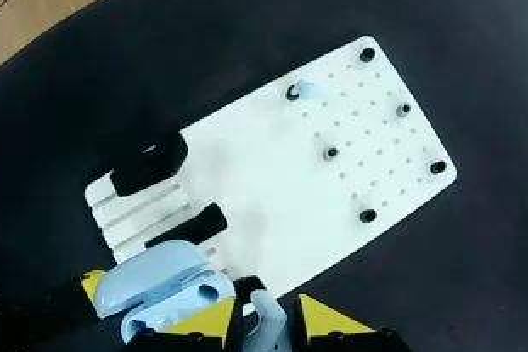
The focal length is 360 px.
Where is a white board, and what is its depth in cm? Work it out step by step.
Location: (291, 199)
Endpoints: (224, 107), (320, 272)
Apparent span = sqrt((320 - 224)^2 + (272 - 107)^2) = 191 px
Physical span ≈ 15.7 cm
Distance = focal length * physical span / apparent span = 360 * 15.7 / 191 = 29.6 cm
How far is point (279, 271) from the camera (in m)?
0.28
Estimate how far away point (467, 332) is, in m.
0.29
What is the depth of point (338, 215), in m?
0.29
